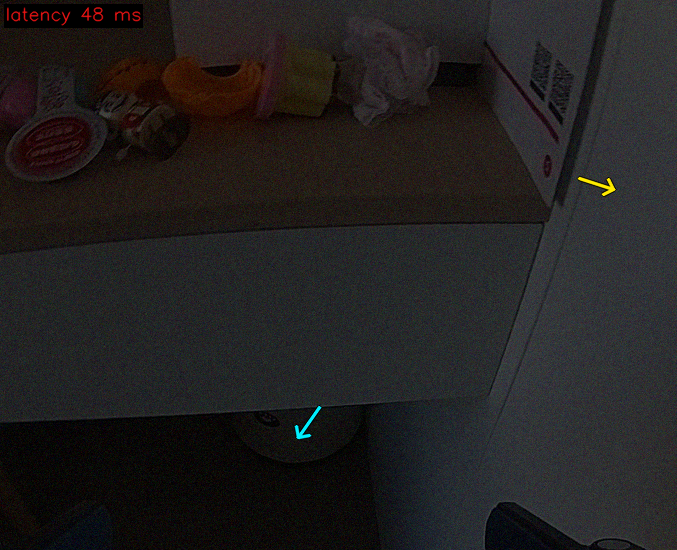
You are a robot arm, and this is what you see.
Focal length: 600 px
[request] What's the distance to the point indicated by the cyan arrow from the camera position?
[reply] Its depth is about 100.5 centimeters.
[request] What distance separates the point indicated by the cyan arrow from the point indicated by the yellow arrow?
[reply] roughly 82.7 centimeters
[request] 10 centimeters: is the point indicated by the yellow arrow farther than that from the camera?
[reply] yes
